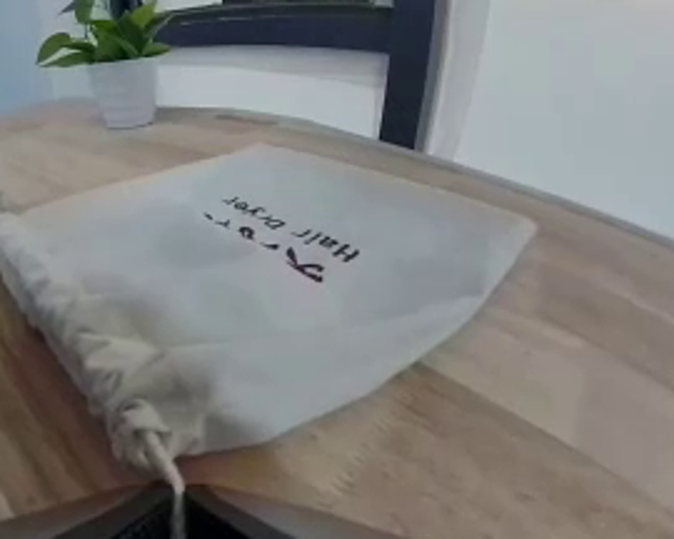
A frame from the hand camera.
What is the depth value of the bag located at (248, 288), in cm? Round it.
17 centimeters
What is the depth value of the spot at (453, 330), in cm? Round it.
19 centimeters
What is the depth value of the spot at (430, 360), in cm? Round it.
17 centimeters
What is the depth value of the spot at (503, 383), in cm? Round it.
17 centimeters
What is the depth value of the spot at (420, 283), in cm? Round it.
21 centimeters
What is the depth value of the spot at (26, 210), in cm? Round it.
23 centimeters
